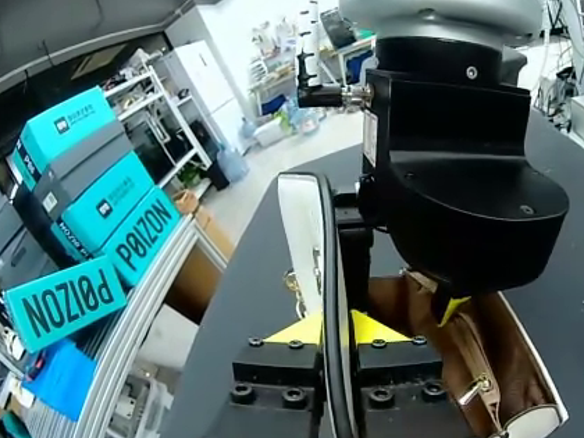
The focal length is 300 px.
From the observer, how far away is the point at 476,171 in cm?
10.0

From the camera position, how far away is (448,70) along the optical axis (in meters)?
0.10

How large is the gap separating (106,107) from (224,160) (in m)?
3.26

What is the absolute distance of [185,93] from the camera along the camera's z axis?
159.98 inches

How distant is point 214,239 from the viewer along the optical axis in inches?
47.80

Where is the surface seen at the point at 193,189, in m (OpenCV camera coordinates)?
(-1.424, -0.407, 4.083)

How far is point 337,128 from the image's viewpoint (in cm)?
387.3

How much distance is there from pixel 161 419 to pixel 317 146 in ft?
11.18

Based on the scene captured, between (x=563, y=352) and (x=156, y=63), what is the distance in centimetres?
515.9

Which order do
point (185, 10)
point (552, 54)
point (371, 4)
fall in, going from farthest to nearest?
point (185, 10) → point (552, 54) → point (371, 4)

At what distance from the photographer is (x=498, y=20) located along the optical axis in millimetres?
74

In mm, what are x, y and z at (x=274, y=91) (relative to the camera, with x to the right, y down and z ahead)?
(-373, -2326, 5046)

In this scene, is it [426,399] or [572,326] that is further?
[572,326]

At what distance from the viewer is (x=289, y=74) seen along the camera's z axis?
4808mm

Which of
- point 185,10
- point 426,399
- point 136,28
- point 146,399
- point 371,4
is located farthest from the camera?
point 185,10

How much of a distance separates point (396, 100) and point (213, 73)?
5.32 metres

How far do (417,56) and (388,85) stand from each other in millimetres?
21

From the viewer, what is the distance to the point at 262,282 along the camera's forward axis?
1.637 feet

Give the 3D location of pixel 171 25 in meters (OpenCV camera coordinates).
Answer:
(-2.551, -3.726, 4.571)

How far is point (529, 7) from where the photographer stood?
0.219 ft

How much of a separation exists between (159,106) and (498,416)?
4.47 m

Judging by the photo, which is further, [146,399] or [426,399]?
[146,399]

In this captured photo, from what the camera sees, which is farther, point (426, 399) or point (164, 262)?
point (164, 262)
